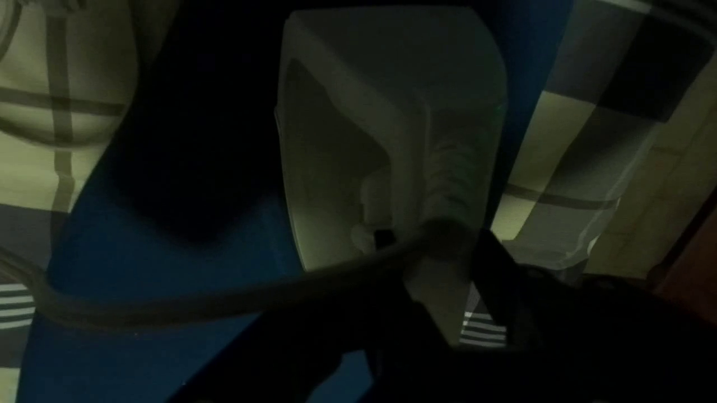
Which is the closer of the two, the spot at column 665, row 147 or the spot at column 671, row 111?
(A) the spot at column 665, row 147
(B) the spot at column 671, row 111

(B)

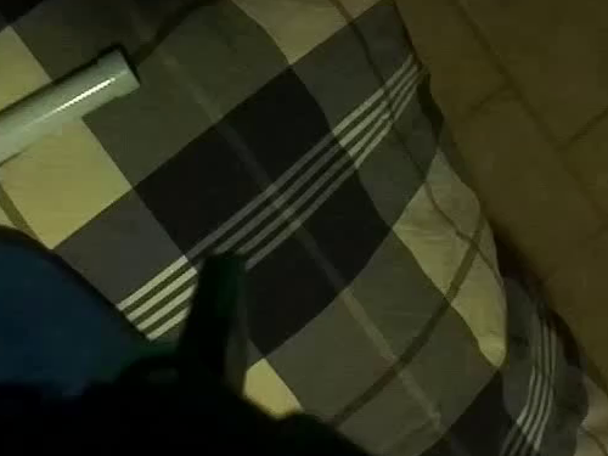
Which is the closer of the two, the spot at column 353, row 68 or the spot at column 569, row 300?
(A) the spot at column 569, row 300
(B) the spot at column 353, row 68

(B)

